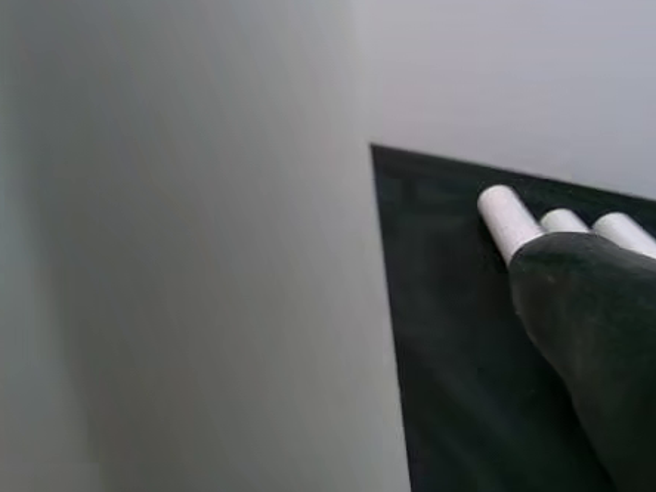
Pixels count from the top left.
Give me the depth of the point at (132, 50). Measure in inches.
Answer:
Maybe 3.3 inches.
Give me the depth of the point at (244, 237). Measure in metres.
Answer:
Roughly 0.113 metres.
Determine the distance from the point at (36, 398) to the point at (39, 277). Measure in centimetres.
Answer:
~2.1 centimetres
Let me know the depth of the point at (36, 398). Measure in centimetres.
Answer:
Depth: 9.5 centimetres.
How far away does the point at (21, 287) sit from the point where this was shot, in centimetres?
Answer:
Approximately 9.2 centimetres.
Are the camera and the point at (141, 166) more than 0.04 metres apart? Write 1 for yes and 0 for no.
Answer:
1
